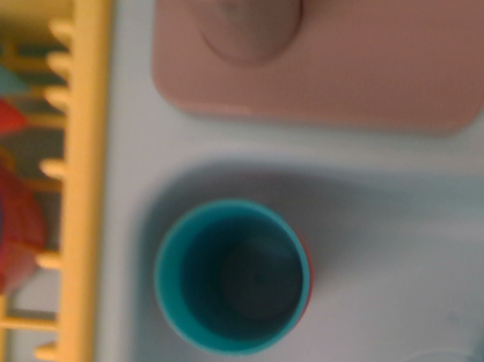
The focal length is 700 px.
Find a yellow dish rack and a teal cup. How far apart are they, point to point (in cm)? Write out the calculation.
Yellow dish rack: pixel (12, 23), depth ≈ 21.2 cm
Teal cup: pixel (233, 272), depth ≈ 24.4 cm
Difference across the image ≈ 9.6 cm
Depth difference = 24.4 - 21.2 = 3.2 cm
Total distance = √(difference across the image² + depth difference²) = √(9.6² + 3.2²) = 10.1 cm
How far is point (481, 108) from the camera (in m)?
0.180
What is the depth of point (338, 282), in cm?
25.5
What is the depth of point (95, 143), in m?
0.190
